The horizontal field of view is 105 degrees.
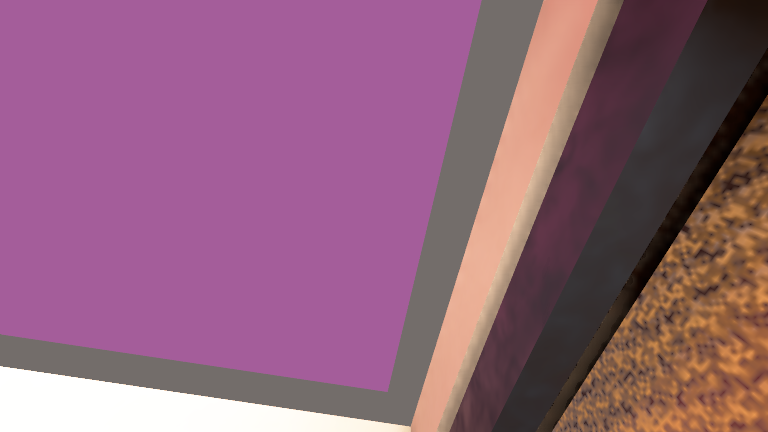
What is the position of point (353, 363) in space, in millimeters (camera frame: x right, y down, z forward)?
(-57, 273, 550)

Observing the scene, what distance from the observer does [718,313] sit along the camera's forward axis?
171 millimetres

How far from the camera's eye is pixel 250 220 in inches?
17.25

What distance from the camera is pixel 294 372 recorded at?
568mm

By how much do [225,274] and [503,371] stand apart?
1.404 ft

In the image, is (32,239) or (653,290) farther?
(32,239)

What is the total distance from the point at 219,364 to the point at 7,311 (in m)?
0.385

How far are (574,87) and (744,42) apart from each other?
9.4 cm

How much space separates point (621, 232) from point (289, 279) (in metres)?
0.433

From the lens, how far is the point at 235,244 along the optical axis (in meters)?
0.457

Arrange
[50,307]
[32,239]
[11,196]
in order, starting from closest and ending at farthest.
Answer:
1. [11,196]
2. [32,239]
3. [50,307]

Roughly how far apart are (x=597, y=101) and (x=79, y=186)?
24.52 inches

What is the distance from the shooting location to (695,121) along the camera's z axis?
14.4 cm

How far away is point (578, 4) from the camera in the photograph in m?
0.221

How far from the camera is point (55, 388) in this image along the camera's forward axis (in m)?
0.521

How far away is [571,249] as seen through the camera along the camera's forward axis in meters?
0.185

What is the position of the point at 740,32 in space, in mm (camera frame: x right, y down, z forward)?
(155, -80, 129)

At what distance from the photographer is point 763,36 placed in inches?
5.08

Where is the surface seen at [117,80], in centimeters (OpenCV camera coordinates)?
(-33.0, -16.8, 36.7)

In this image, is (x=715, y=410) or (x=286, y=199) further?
(x=286, y=199)

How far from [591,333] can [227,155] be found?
434mm

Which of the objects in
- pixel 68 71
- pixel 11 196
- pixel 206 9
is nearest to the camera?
pixel 206 9

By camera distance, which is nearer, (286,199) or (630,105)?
(630,105)
